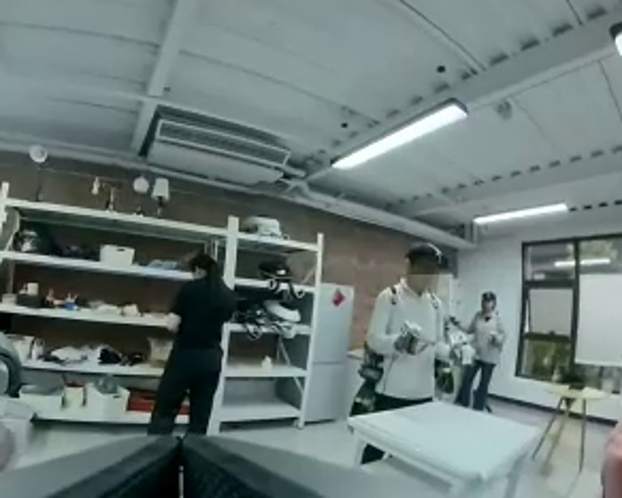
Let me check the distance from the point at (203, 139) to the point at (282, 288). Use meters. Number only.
1.512
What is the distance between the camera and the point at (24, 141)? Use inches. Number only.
81.9
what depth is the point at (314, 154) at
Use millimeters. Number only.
3465
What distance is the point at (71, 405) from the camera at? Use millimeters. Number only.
1810
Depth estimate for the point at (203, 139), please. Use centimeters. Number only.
259.3
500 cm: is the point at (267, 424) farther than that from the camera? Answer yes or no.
No.
